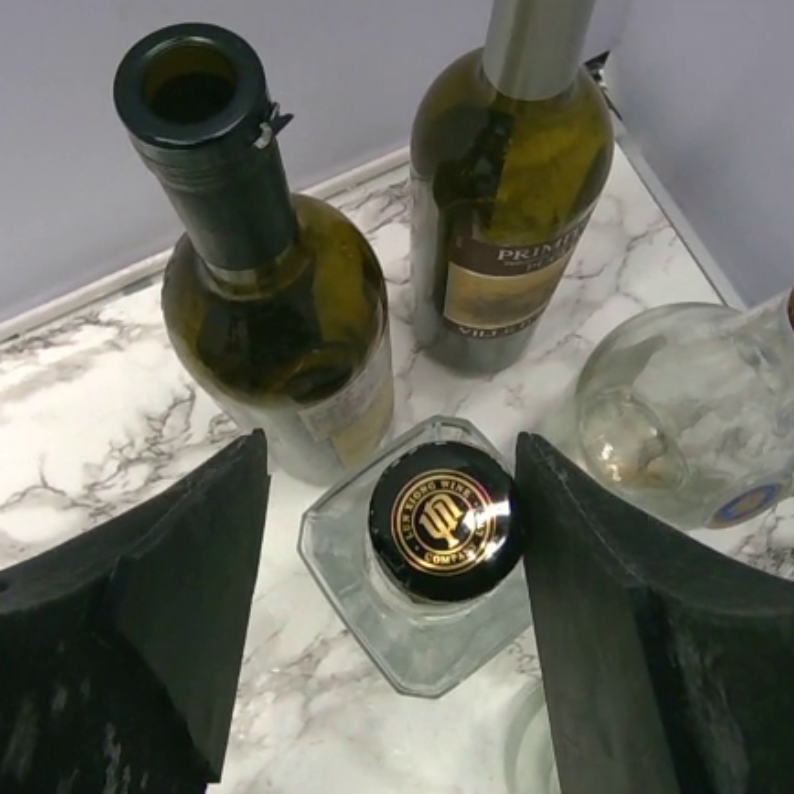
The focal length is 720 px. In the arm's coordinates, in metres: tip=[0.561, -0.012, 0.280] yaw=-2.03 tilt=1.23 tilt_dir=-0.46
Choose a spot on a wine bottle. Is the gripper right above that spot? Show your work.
Wine bottle: at (686, 414)
Spot straight below the gripper: (414, 563)
Offset right in the image: about 0.098 m
Offset up in the image: about 0.034 m
Image right, in the arm's axes = (cos(yaw), sin(yaw)) = (cos(-2.03), sin(-2.03)) = (-0.443, -0.896)
Image up, in the arm's axes = (-sin(yaw), cos(yaw)) = (0.896, -0.443)
Move = offset right * image right + offset up * image up = 0.098 * (-0.443, -0.896) + 0.034 * (0.896, -0.443) = (-0.013, -0.103) m
Goal = tip + move = (0.561, -0.012) + (-0.013, -0.103) = (0.548, -0.115) m
Distance to move = sqrt((-0.013)^2 + (-0.103)^2) = 0.104 m
Lined up (within 0.02 m)? 0.104 >= 0.02, so no
